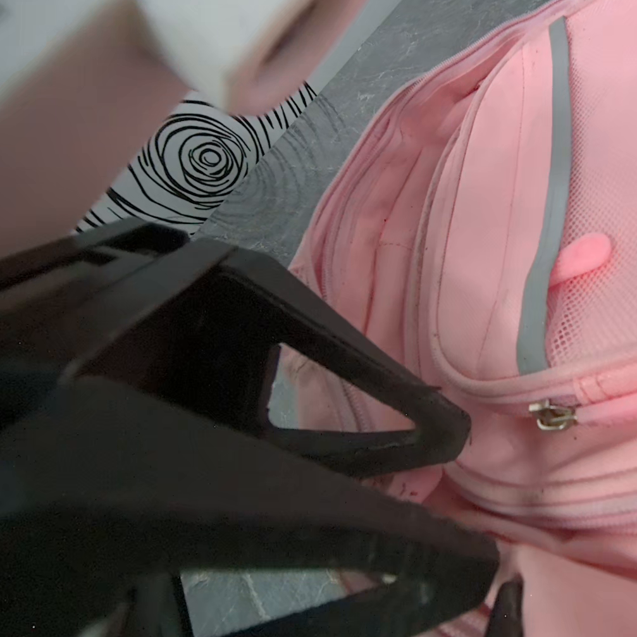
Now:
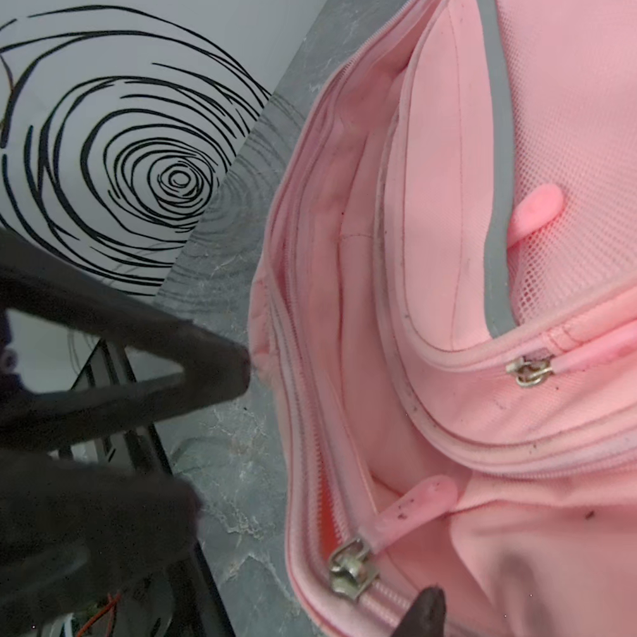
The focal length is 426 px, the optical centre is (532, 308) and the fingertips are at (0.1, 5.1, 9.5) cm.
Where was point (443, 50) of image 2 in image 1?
[511, 87]
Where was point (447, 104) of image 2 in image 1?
[507, 139]
